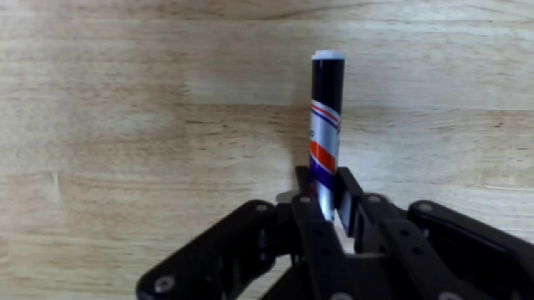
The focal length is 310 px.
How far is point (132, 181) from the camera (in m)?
0.221
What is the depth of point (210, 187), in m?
0.220
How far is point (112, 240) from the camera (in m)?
0.238
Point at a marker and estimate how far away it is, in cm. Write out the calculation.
Position in the image: (327, 58)
Edge pixels: (309, 134), (339, 135)
Size in pixels = sqrt((339 - 309)^2 + (135 - 134)^2) = 30 px
True size: about 1.5 cm
Distance from the camera = focal length * true size / size in pixels = 310 * 1.5 / 30 = 15.5 cm
